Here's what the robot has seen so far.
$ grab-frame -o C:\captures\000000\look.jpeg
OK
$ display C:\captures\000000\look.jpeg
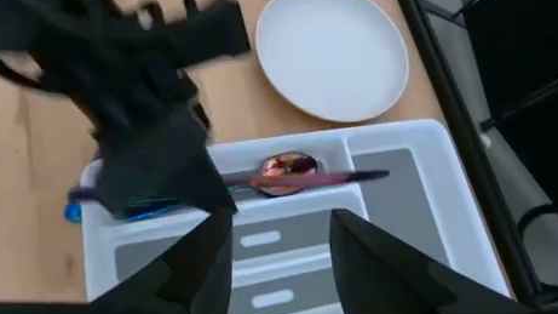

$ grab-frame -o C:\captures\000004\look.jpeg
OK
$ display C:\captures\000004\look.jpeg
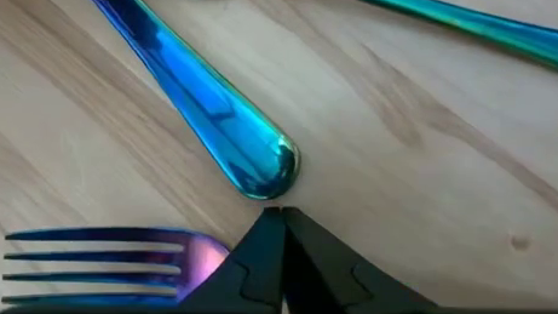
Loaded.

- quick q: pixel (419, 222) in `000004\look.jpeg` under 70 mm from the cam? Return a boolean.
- false
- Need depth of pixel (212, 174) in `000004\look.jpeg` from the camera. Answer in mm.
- 99 mm
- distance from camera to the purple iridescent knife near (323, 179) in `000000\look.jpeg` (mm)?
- 427 mm
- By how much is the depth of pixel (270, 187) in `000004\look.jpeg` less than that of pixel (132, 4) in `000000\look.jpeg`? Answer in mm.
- 364 mm
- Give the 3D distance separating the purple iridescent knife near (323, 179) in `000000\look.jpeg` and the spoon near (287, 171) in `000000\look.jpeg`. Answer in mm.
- 41 mm
